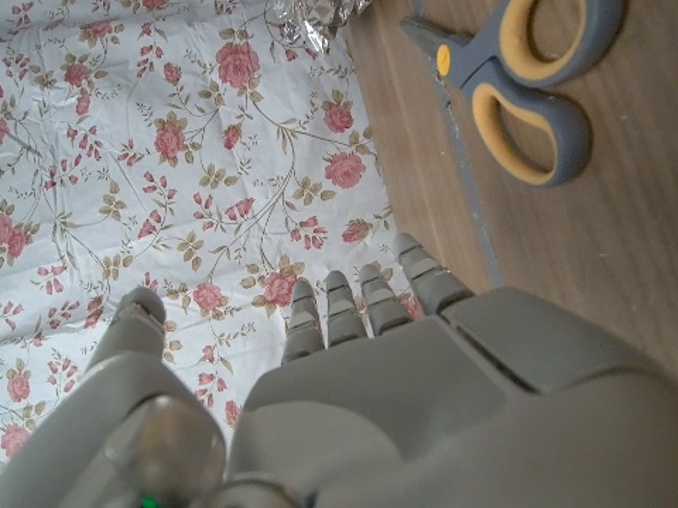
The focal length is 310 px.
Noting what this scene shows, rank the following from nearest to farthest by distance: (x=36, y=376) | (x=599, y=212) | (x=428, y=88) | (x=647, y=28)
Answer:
(x=647, y=28) → (x=599, y=212) → (x=428, y=88) → (x=36, y=376)

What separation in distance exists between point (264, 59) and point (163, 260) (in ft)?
1.260

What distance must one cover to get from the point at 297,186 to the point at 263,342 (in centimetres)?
24.9

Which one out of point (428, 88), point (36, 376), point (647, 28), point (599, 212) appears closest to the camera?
point (647, 28)

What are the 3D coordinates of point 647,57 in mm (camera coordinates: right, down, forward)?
(99, -59, 120)

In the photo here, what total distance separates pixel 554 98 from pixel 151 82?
66.0 cm

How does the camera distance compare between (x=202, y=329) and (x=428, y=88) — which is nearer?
(x=428, y=88)

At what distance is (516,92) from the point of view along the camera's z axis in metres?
0.164

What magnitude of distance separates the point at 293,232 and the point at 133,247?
307mm

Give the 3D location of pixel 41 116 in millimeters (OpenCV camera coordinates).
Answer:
(-607, -259, 569)

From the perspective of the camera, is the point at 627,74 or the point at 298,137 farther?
the point at 298,137

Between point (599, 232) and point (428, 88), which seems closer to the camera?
point (599, 232)

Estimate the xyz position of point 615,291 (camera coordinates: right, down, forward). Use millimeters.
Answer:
(116, 15, 154)

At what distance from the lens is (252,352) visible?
0.503 m

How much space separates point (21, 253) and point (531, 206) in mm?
800

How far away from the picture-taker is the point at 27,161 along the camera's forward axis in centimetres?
56.0

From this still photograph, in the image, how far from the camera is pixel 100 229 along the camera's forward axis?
540mm

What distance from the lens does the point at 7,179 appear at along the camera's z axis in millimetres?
558

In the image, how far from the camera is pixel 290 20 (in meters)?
0.291

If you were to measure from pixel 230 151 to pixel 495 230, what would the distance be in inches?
18.68

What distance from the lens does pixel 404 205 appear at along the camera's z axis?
44.6 cm

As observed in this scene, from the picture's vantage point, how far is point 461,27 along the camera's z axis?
21.6 centimetres

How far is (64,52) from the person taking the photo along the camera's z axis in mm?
574
